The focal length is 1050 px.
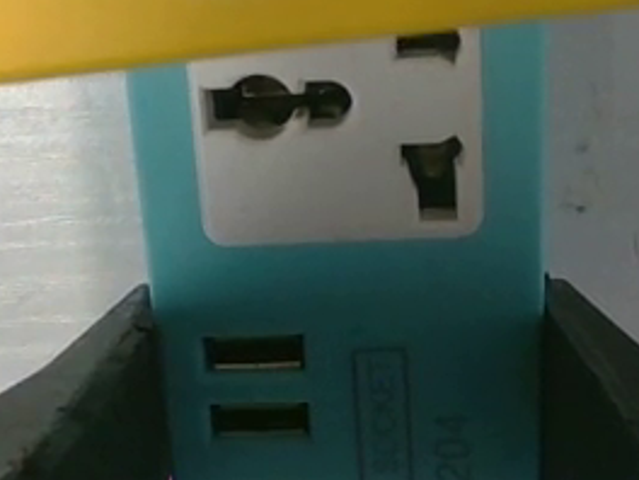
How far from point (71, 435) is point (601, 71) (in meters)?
0.09

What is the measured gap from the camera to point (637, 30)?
14.4 cm

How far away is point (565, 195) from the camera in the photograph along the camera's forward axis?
15.3cm

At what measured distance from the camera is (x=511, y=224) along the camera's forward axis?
0.393 feet

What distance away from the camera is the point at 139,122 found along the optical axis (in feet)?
0.39

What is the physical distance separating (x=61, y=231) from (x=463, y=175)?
0.07m

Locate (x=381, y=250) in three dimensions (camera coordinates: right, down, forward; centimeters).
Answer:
(0.7, 0.1, 12.2)

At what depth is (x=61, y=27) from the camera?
75 mm

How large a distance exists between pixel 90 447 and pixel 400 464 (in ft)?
0.15

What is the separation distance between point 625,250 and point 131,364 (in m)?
0.08

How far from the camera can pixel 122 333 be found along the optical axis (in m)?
0.12

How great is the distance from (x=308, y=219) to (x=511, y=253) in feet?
0.08

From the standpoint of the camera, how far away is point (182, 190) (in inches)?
4.76

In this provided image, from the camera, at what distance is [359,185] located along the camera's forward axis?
119mm

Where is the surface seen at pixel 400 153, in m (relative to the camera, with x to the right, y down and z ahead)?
(0.009, -0.010, 0.117)

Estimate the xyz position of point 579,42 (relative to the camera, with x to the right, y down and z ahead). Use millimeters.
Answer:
(37, -28, 145)

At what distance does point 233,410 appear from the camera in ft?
0.43
